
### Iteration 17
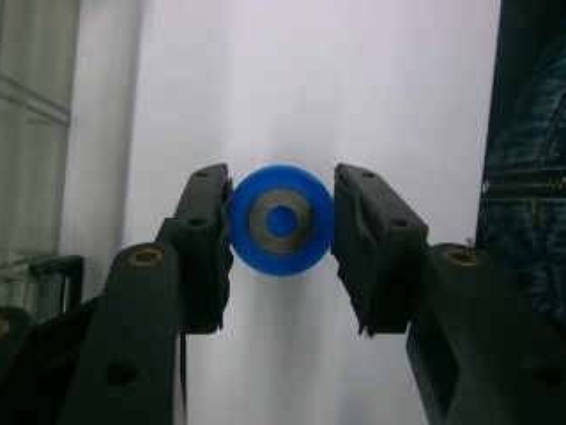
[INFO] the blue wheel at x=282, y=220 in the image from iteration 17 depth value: 9.4cm

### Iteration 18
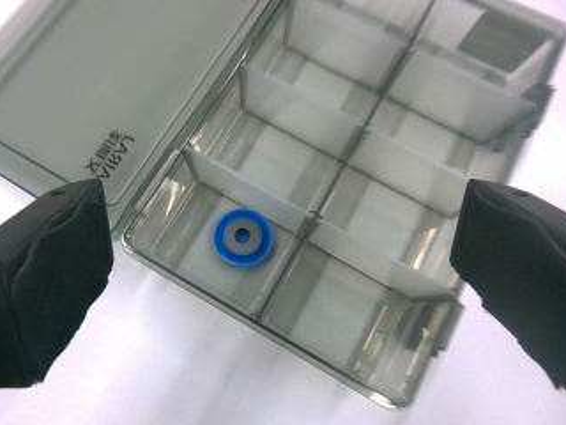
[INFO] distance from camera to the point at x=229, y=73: 18.1cm
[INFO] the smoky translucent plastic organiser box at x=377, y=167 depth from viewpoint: 20.1cm
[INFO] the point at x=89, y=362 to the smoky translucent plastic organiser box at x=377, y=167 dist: 17.2cm
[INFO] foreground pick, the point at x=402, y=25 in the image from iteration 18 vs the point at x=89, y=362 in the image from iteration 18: the point at x=89, y=362 in the image from iteration 18
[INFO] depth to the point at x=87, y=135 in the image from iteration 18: 19.6cm
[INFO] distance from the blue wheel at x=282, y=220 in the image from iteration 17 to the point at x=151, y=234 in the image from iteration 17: 6.1cm
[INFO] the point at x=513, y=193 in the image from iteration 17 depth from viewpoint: 19.8cm
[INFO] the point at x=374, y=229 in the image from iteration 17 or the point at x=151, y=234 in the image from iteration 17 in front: the point at x=374, y=229 in the image from iteration 17
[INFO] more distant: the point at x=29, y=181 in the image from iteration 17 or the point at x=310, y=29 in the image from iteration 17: the point at x=310, y=29 in the image from iteration 17
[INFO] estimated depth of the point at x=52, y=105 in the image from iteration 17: 11.6cm
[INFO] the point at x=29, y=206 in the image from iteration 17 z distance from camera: 10.6cm
